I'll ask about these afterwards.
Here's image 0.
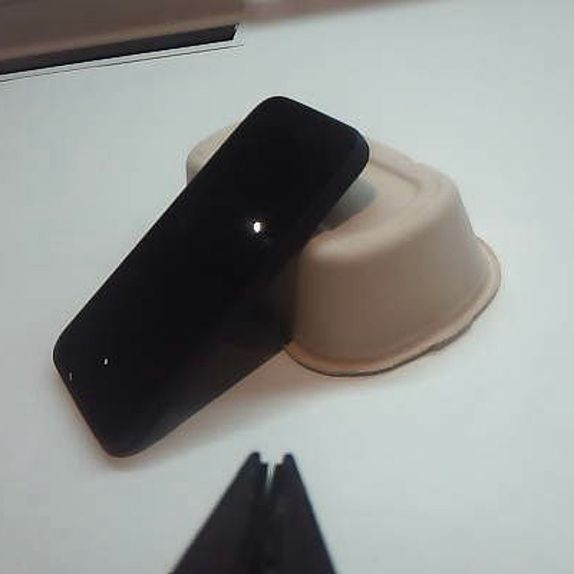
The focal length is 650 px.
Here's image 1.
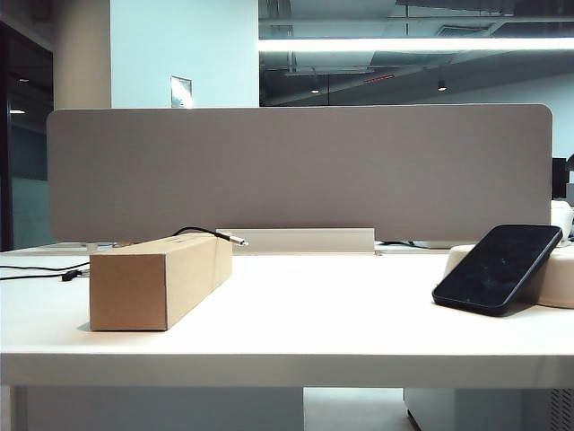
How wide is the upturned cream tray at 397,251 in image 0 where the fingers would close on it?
Maybe 7.7 cm.
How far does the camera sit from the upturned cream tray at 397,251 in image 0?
It's 27.1 cm away.
